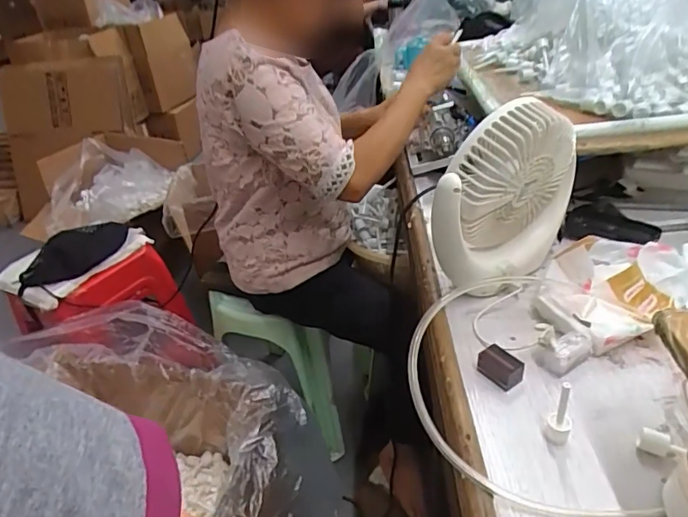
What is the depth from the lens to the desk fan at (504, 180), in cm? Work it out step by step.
Opposite edges: (543, 101), (456, 287)
True size across the view ≈ 22.8 cm
Size in the image = √((543 - 456)² + (287 - 101)²) = 205 px
Focal length ≈ 510 px
Distance from the camera = focal length · true size / size in the image = 510 · 22.8 / 205 = 56.7 cm
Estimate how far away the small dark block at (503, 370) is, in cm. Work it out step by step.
Opposite edges: (480, 351), (520, 382)
True size across the view ≈ 4.9 cm
Size in the image = √((520 - 480)² + (382 - 351)²) = 51 px
Distance from the camera = focal length · true size / size in the image = 510 · 4.9 / 51 = 49.0 cm
